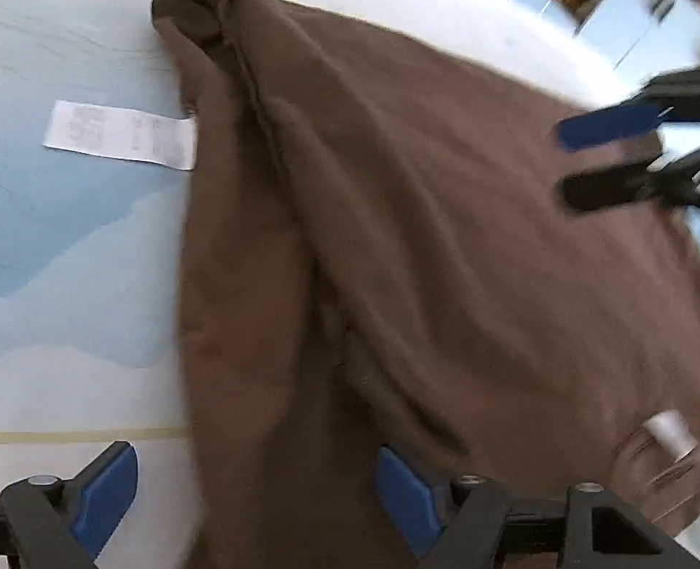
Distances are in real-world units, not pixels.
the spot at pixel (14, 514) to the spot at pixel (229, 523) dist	8 cm
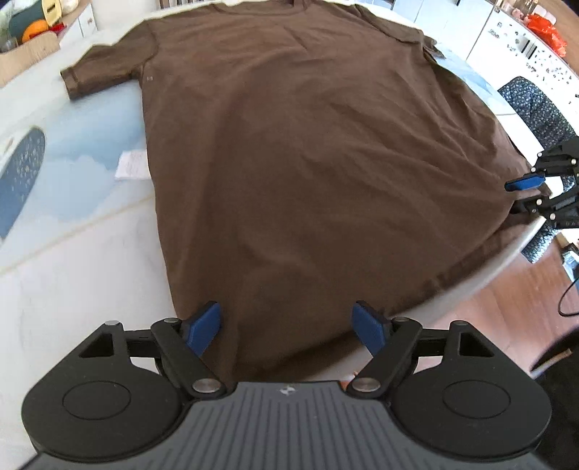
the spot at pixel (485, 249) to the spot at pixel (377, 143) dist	15 cm
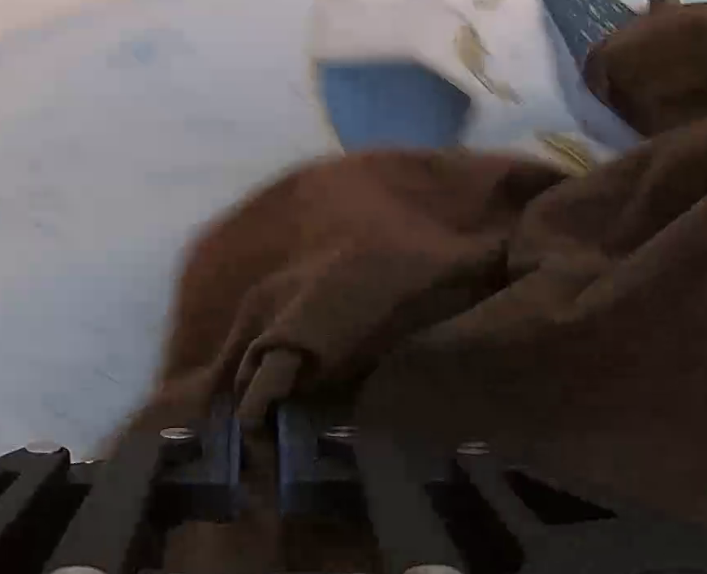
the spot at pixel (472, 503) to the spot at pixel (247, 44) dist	23 cm
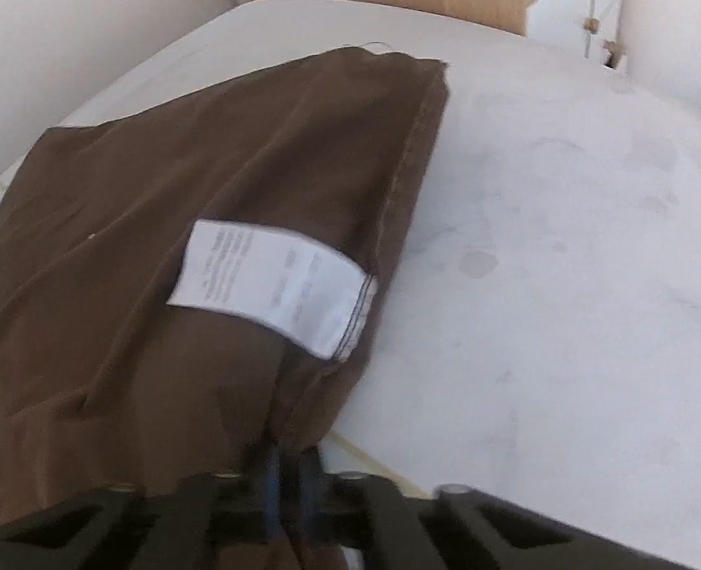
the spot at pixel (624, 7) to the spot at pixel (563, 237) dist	80 cm
